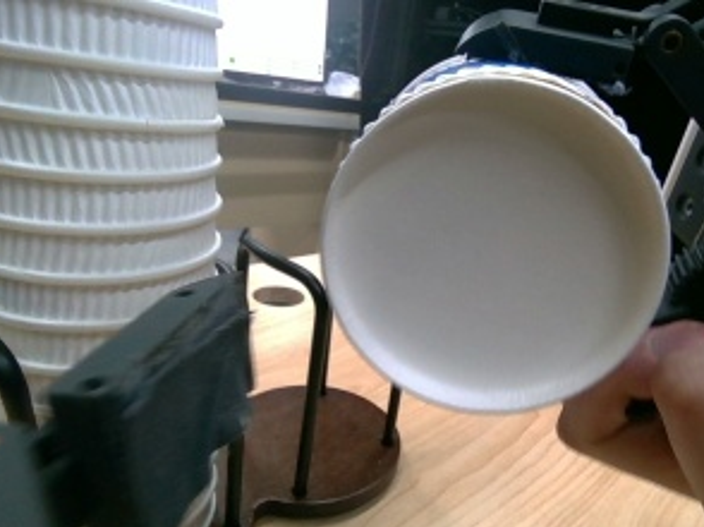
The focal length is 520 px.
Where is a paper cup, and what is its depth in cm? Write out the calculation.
Pixel: (496, 221)
Edge pixels: (376, 121), (616, 362)
Apparent size = √((616 - 376)² + (362 - 121)²) = 340 px
Physical size ≈ 4.6 cm
Distance = focal length × physical size / apparent size = 520 × 4.6 / 340 = 7.0 cm
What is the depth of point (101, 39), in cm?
13.6
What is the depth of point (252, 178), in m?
1.691
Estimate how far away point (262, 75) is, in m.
1.925
